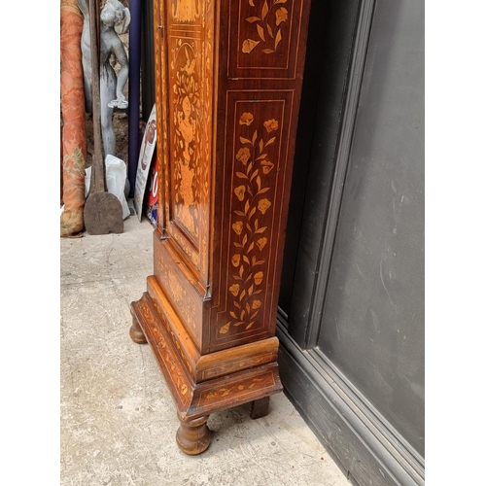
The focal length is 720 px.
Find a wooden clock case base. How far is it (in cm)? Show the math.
Position in the image: (203, 370)
Endpoints: (131, 304), (260, 417)
Size in pixels = sqrt((260 - 131)**2 + (417 - 304)**2) = 171 px
Actual size ~ 44.8 cm
Depth = focal length * actual size / size in pixels = 720 * 44.8 / 171 = 188.6 cm
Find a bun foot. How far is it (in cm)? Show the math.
Position in the image: (193, 435)
Endpoints: (190, 455), (195, 419)
Size in pixels = sqrt((195 - 190)**2 + (455 - 419)**2) = 36 px
Actual size ~ 9.4 cm
Depth = focal length * actual size / size in pixels = 720 * 9.4 / 36 = 188.0 cm
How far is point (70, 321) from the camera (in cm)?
237.1
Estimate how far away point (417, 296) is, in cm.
160.3
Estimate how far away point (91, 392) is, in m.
2.05
